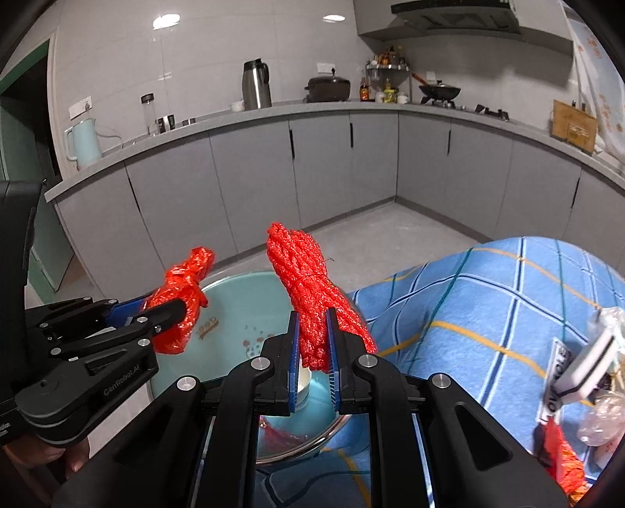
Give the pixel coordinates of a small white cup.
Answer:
(304, 385)

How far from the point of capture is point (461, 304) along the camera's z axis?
0.647 feet

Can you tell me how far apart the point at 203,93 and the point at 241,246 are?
3.423 ft

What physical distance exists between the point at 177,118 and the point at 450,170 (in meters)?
1.75

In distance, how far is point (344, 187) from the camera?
144.4 centimetres

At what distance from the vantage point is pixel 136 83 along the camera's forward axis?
0.89m

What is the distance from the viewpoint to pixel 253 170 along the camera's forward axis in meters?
1.08

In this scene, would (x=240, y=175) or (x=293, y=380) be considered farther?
(x=240, y=175)

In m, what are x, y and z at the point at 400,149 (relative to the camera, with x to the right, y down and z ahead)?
(0.648, -0.764, 1.516)

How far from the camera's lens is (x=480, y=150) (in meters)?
1.01

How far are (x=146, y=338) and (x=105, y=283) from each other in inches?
47.74

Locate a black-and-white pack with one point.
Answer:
(586, 367)

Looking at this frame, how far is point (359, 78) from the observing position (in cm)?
167.0

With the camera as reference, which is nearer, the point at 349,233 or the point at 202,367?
the point at 202,367

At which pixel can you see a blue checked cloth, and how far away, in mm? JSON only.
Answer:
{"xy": [488, 313], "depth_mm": 179}

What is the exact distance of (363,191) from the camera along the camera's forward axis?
5.073ft

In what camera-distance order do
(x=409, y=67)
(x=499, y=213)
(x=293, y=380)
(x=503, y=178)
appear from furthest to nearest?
1. (x=409, y=67)
2. (x=499, y=213)
3. (x=503, y=178)
4. (x=293, y=380)

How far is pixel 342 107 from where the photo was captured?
1138 mm

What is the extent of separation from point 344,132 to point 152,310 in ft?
4.49

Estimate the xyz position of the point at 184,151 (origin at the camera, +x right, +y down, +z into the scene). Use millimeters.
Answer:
(-531, -447, 856)
